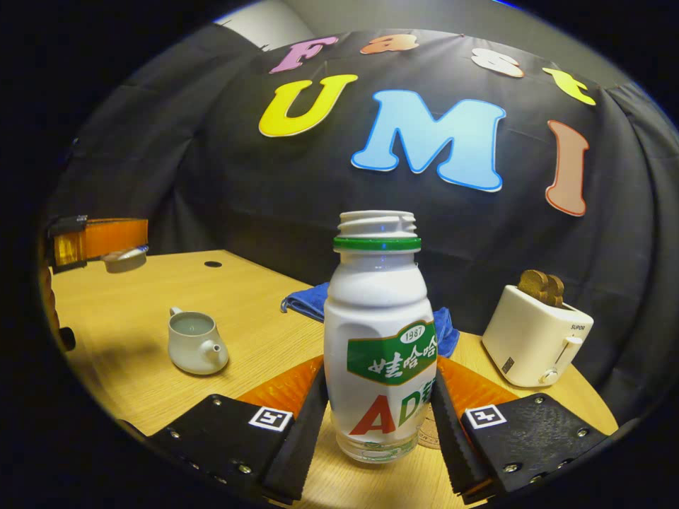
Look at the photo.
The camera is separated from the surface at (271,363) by 10in.
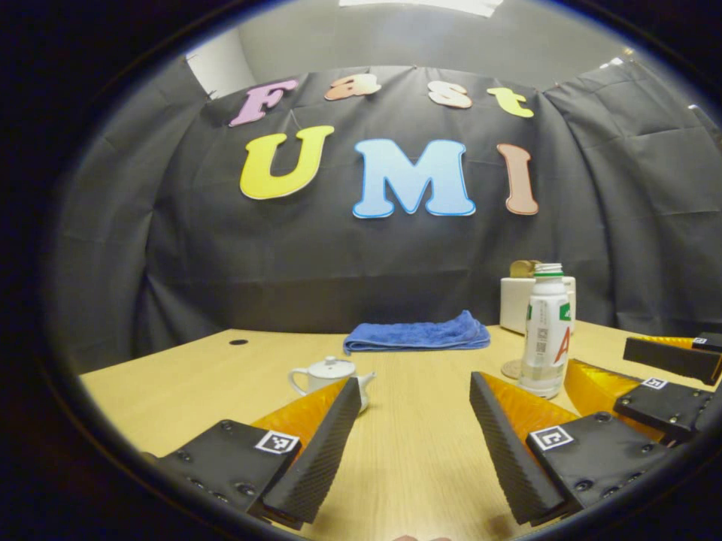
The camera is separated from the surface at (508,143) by 27in.
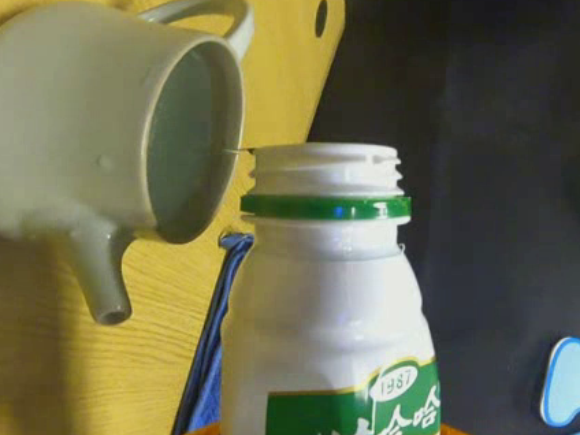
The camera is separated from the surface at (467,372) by 15in.
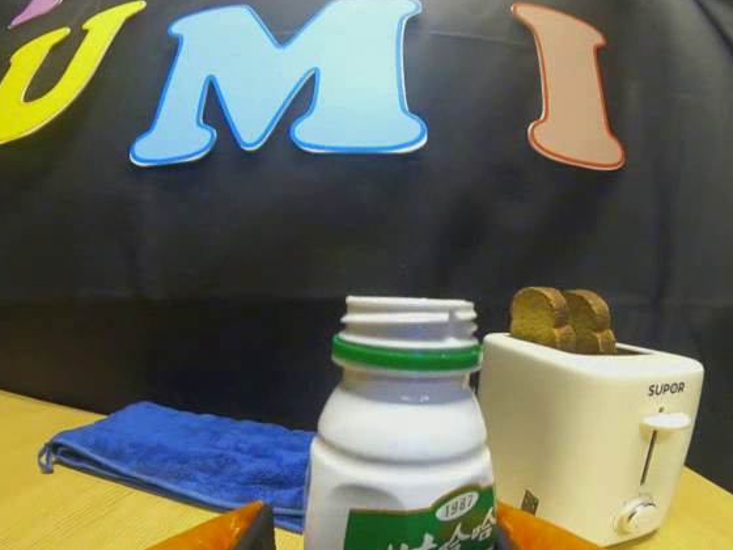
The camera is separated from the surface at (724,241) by 14in.
